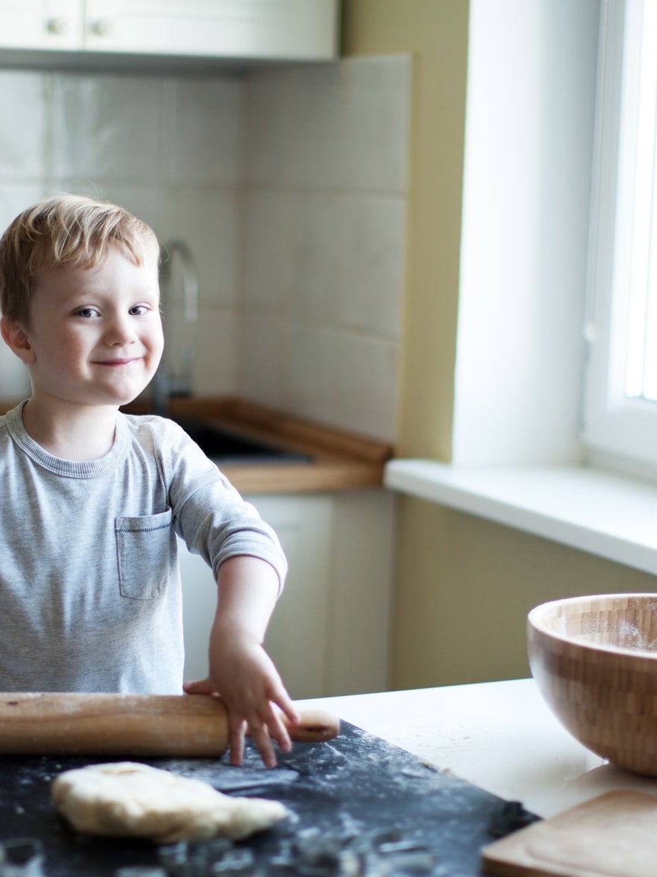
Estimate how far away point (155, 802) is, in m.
0.938
